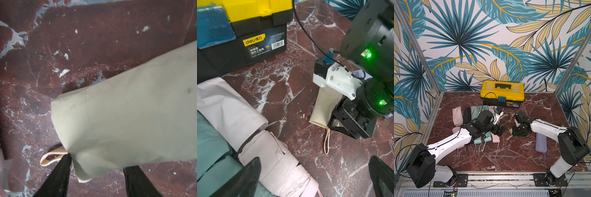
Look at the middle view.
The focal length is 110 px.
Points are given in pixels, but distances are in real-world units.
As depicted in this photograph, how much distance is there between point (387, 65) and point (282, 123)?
24.2cm

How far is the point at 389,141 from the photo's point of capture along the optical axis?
0.269 meters

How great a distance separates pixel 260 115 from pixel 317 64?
0.534 ft

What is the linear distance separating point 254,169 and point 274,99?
22.5cm

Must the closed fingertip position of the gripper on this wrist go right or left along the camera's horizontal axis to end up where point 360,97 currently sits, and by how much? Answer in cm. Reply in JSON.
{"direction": "right", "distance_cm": 8.8}

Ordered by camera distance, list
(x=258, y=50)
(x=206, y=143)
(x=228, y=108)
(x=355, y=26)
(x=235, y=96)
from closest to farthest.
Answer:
(x=355, y=26), (x=206, y=143), (x=228, y=108), (x=235, y=96), (x=258, y=50)

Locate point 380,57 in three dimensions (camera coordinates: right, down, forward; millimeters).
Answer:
(80, -36, 91)

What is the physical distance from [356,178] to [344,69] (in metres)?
0.234

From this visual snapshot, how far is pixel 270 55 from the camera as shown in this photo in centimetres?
35.9

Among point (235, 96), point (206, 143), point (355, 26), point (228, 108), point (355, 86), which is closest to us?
point (355, 26)

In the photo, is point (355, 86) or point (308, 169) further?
point (308, 169)

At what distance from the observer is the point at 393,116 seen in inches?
11.85

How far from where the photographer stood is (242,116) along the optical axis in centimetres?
25.7

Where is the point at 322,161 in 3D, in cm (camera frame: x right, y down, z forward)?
(6.4, 13.7, 24.9)

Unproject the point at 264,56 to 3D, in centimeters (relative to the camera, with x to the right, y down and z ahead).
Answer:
(-8.8, -11.6, 34.9)

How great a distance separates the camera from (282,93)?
0.320m

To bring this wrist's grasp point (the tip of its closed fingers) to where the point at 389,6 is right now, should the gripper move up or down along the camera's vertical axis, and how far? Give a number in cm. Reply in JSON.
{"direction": "up", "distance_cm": 11.8}

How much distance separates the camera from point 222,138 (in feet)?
0.817

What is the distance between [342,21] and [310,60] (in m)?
0.311

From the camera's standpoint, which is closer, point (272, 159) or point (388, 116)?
point (272, 159)

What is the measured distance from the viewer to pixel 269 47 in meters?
0.335

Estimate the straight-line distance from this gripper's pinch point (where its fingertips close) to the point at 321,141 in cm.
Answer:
18.7

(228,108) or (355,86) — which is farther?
(228,108)

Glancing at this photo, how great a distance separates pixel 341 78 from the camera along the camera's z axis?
188 millimetres

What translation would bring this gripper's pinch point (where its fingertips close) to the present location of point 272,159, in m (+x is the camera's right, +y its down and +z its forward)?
(-0.058, 0.055, 0.121)

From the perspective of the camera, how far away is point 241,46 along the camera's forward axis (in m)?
0.289

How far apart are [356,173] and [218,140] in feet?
0.983
